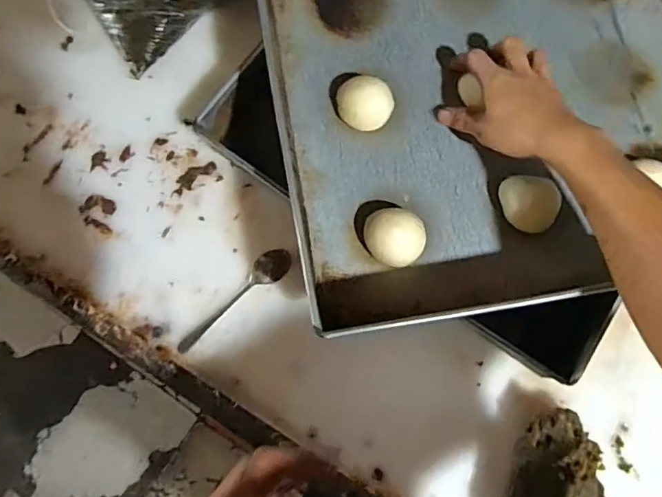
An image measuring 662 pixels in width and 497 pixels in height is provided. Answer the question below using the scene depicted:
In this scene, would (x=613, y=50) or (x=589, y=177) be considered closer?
(x=589, y=177)

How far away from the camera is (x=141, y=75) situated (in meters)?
0.54

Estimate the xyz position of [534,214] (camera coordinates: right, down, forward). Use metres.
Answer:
(0.174, -0.029, 0.427)

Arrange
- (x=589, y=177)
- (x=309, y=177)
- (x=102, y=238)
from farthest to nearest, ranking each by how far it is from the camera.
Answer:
(x=102, y=238)
(x=309, y=177)
(x=589, y=177)

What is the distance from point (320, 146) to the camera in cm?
46.3

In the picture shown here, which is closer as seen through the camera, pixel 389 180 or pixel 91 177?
pixel 389 180

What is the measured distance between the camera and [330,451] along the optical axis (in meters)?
0.47

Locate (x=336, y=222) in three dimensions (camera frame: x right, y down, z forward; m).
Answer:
(0.005, -0.023, 0.449)

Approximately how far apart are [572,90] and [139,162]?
0.44 m

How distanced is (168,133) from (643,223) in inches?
17.33

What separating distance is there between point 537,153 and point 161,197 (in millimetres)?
358

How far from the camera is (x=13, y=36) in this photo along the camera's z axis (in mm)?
568

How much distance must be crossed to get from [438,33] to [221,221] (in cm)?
28.5

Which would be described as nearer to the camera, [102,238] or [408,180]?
[408,180]

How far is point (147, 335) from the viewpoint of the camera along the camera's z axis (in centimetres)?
49.0

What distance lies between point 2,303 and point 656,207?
1.56 m

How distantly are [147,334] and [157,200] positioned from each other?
0.13m

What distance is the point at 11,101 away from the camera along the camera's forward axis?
0.54m

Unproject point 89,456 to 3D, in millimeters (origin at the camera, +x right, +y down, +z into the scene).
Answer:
(-607, 523, 1323)

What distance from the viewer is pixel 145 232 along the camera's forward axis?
0.51 metres

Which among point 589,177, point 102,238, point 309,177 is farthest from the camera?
point 102,238

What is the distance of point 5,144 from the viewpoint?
0.53 m

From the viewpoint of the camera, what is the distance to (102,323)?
0.50 m
